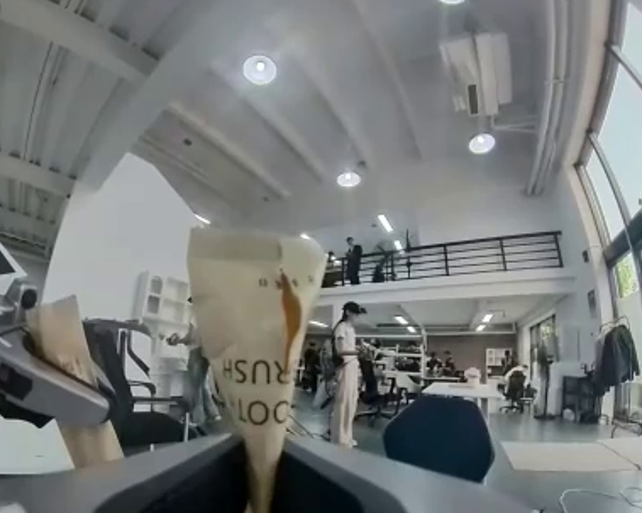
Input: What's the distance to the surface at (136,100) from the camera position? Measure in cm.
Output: 123.4 cm or so.
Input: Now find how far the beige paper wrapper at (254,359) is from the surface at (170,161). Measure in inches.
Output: Just about 314.8 in.
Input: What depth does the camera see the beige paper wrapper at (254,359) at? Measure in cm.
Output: I'd estimate 8.8 cm.
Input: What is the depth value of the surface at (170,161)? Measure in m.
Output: 6.348 m.
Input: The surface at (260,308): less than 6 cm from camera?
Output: no
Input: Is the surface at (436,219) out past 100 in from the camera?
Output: yes
